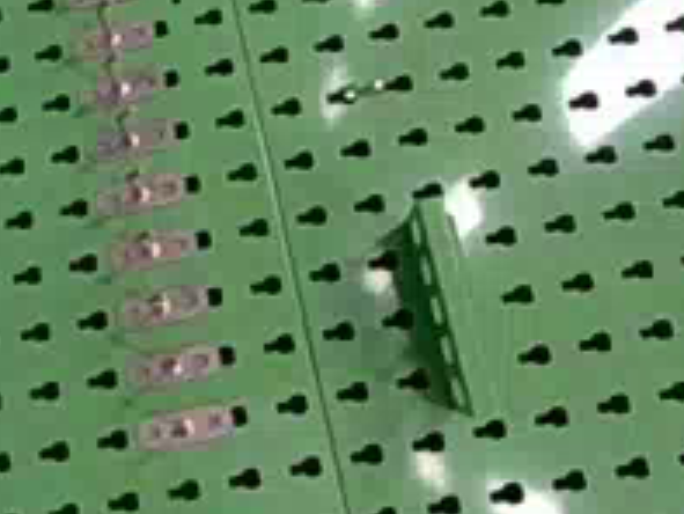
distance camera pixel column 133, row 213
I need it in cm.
62.6 centimetres
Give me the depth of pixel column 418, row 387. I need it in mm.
647 millimetres
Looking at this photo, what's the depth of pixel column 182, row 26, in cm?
65.8 centimetres
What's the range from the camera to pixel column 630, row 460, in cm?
63.8 centimetres
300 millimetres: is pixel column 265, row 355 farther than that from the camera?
Yes
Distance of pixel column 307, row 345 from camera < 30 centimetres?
No
